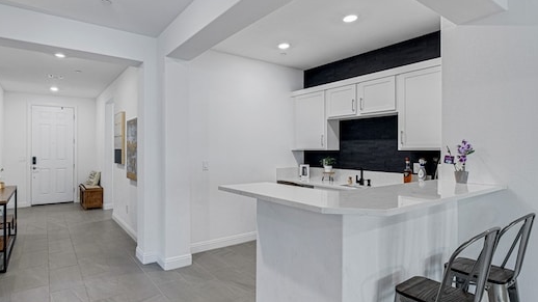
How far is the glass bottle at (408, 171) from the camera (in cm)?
337.7
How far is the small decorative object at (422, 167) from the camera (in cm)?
319.7
